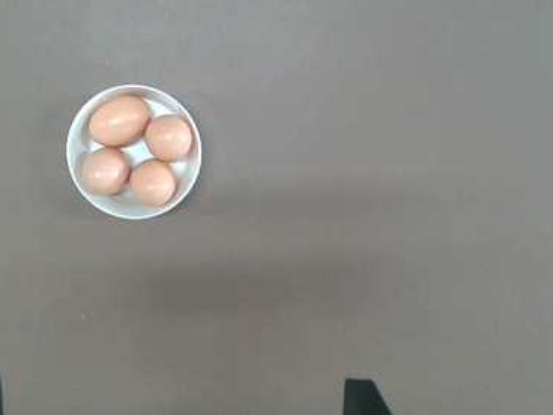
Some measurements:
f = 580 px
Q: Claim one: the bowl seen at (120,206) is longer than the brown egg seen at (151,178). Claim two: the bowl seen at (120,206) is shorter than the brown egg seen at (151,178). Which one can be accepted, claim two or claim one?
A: Claim one.
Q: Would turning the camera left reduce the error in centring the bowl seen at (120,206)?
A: Yes.
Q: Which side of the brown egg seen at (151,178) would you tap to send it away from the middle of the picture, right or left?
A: Right.
